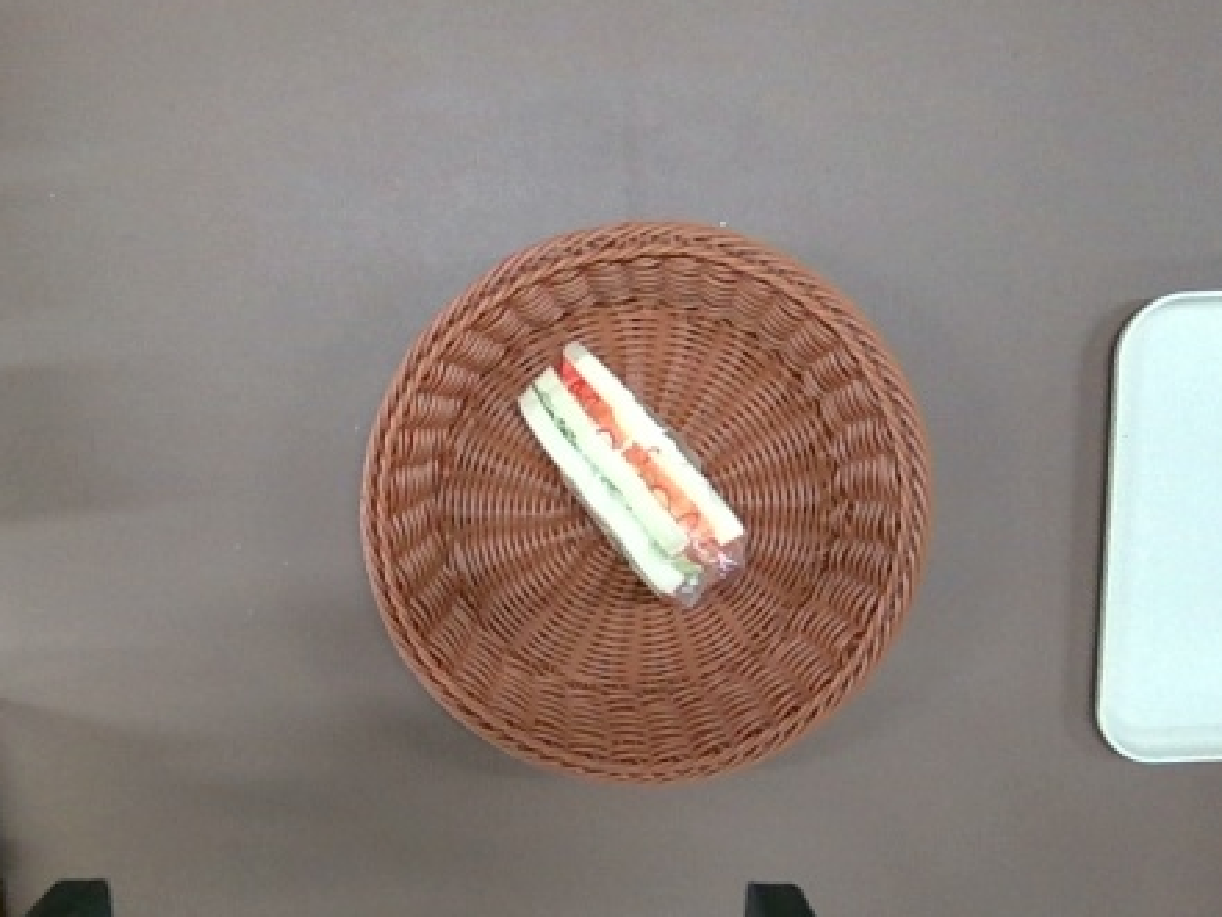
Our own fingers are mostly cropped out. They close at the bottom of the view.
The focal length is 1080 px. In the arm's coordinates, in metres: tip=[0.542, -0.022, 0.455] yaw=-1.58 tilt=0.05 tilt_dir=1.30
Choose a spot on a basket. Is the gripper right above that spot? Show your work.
Basket: pixel (519, 616)
Going straight down, the gripper lands at: (526, 526)
Offset right in the picture ≈ -0.004 m
Offset up in the picture ≈ -0.051 m
Picture right, in the arm's axes = (cos(yaw), sin(yaw)) = (cos(-1.58), sin(-1.58)) = (-0.009, -1.000)
Picture up, in the arm's axes = (-sin(yaw), cos(yaw)) = (1.000, -0.009)
Move = offset right * picture right + offset up * picture up = -0.004 * (-0.009, -1.000) + (-0.051) * (1.000, -0.009) = (-0.051, 0.004) m
Target = tip + move = (0.542, -0.022) + (-0.051, 0.004) = (0.491, -0.018) m
Distance to move = sqrt((-0.051)^2 + 0.004^2) = 0.051 m
Lined up (within 0.02 m)? 0.051 >= 0.02, so no
